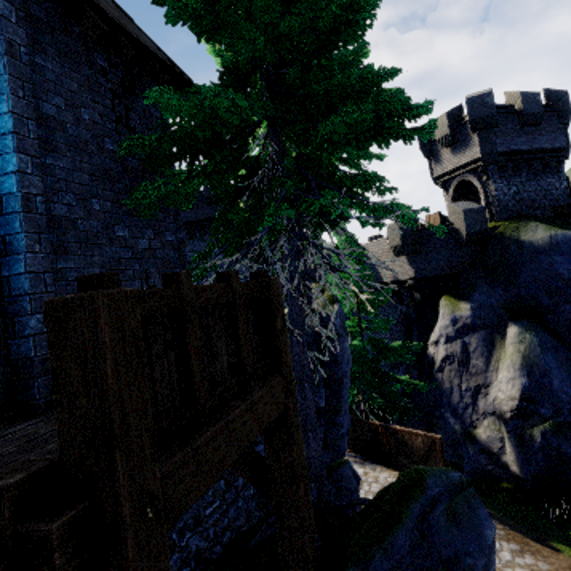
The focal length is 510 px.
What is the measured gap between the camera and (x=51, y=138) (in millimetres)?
7576

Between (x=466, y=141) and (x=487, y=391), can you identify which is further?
(x=466, y=141)

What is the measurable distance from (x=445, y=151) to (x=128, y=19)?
22.4 metres

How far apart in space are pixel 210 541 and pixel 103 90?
309 inches

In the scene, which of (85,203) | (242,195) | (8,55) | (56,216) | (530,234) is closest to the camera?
(8,55)

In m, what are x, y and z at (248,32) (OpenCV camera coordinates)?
(-0.54, -3.83, 7.46)

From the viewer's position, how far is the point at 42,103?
7458 mm

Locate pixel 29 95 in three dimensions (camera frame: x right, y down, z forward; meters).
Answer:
(-3.23, -2.45, 6.59)

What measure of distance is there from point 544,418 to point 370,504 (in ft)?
52.5

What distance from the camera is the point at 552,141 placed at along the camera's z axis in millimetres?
26565

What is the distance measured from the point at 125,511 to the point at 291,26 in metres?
7.51

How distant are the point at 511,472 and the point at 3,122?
824 inches

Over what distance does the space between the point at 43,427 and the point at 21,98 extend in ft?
13.1

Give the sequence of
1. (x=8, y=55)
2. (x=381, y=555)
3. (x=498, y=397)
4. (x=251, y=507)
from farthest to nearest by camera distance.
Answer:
1. (x=498, y=397)
2. (x=251, y=507)
3. (x=8, y=55)
4. (x=381, y=555)

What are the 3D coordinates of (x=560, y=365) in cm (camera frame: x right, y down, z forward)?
(1134, 321, 2055)

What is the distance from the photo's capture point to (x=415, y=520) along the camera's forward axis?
6.15 meters

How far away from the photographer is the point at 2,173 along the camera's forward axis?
629 centimetres

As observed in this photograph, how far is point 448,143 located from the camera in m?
28.1

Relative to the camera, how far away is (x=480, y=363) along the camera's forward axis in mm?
22586

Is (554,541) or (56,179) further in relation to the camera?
(554,541)

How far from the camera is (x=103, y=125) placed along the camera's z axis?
8865 mm

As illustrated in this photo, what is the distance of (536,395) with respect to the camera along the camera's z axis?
20.3 meters

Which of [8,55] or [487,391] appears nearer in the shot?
[8,55]
